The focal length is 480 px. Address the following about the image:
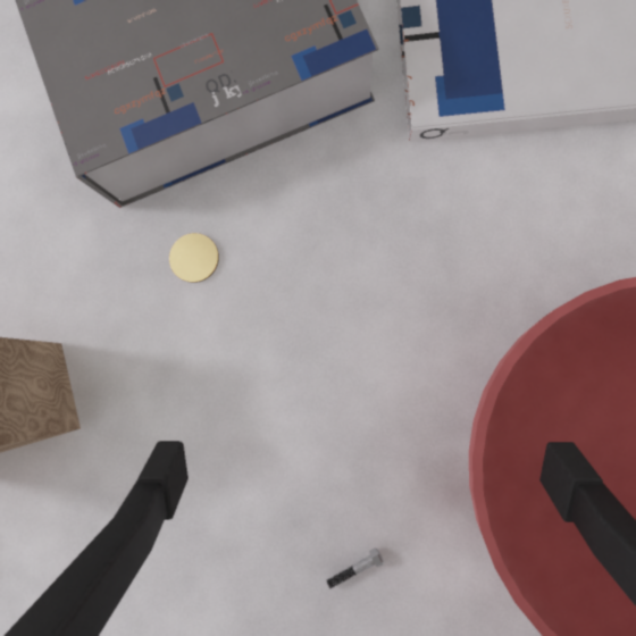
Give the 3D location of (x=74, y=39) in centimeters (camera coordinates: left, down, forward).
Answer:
(9.7, -11.1, 19.1)

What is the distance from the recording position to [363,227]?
0.689ft

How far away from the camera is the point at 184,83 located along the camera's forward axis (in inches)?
7.29

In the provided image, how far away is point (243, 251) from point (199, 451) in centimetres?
8.8

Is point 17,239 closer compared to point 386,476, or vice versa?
point 386,476

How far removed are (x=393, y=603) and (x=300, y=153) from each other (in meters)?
0.193

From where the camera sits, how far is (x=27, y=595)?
0.667 ft

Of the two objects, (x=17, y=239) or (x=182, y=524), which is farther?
(x=17, y=239)

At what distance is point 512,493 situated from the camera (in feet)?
0.598

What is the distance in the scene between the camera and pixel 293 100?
7.69 inches

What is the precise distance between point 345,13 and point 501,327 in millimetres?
138

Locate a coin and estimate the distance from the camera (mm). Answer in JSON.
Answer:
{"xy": [193, 258], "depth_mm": 212}

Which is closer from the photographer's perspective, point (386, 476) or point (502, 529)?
point (502, 529)

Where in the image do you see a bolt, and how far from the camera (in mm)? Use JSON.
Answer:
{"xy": [357, 568], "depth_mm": 190}

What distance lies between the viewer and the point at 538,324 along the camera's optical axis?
0.148 m

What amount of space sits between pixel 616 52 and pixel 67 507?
0.299 metres

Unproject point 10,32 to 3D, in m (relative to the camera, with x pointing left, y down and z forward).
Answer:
(0.149, -0.139, 0.234)

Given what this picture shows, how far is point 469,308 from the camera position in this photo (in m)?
0.203

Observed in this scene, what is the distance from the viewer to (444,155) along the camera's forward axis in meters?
0.211
